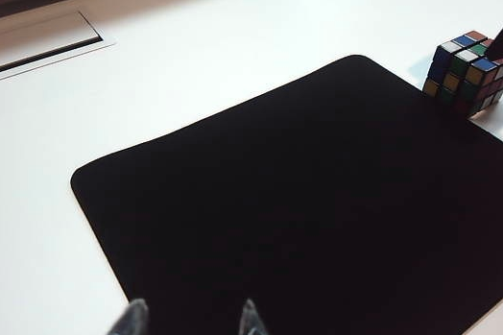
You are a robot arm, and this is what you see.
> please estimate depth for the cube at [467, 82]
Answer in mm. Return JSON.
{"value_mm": 433}
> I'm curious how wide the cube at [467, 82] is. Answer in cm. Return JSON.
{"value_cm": 8.0}
